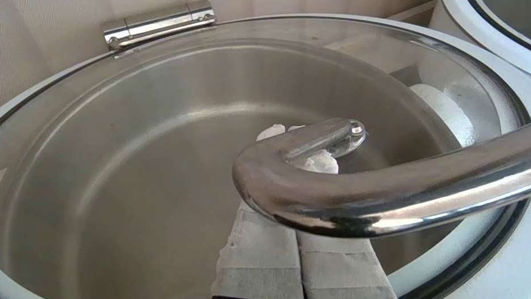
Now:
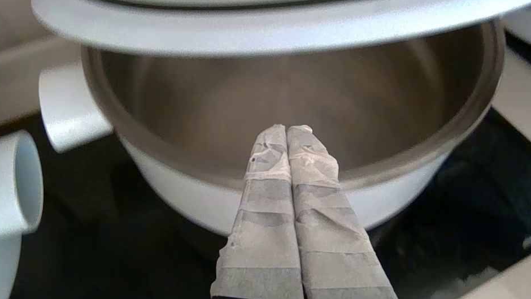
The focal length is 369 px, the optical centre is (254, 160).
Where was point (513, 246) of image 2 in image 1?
out of view
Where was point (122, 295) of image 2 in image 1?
out of view
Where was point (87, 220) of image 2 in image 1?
out of view
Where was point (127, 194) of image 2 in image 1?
out of view
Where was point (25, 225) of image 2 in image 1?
out of view
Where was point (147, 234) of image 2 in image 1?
out of view
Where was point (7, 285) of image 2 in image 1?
out of view
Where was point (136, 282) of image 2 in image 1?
out of view
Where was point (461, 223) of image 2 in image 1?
out of view
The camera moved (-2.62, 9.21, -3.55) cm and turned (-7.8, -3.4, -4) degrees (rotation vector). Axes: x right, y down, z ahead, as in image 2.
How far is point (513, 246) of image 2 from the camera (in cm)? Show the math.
In image 1: out of view, so can't triangulate
Depth ≈ 31.2 cm
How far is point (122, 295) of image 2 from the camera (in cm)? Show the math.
In image 1: out of view, so can't triangulate
Depth ≈ 28.7 cm
